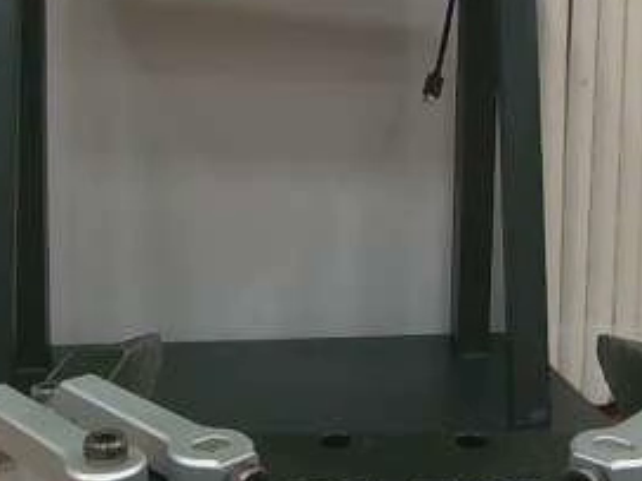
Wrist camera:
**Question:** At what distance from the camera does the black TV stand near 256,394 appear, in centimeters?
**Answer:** 103.2 centimeters from the camera.

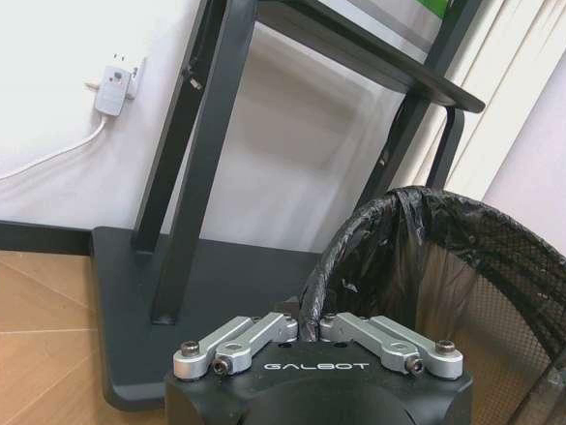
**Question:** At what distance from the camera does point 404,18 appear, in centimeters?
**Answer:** 94.6 centimeters from the camera.

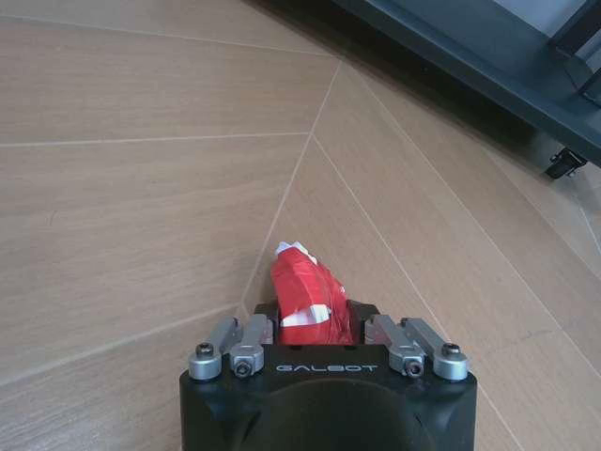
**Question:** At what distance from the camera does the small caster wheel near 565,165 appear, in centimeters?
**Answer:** 49.8 centimeters from the camera.

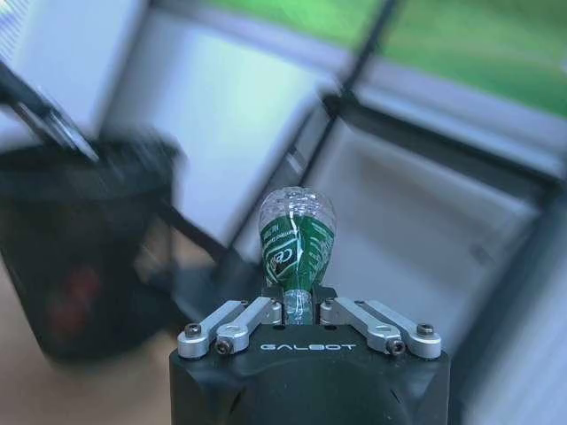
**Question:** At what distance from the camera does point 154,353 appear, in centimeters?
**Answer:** 66.2 centimeters from the camera.

